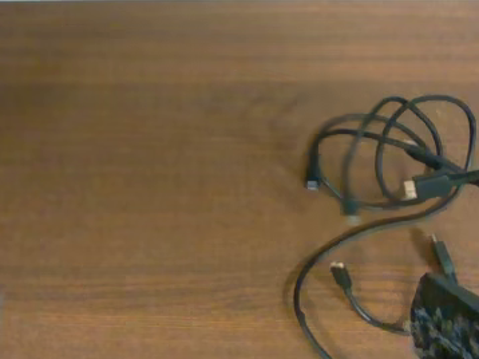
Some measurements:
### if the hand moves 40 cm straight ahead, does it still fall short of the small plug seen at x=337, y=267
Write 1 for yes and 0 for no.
0

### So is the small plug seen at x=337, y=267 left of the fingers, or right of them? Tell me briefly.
Going by the photo, right.

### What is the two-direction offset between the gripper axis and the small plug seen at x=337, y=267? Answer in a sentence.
Shift 12.7 cm to the right and 23.7 cm down.

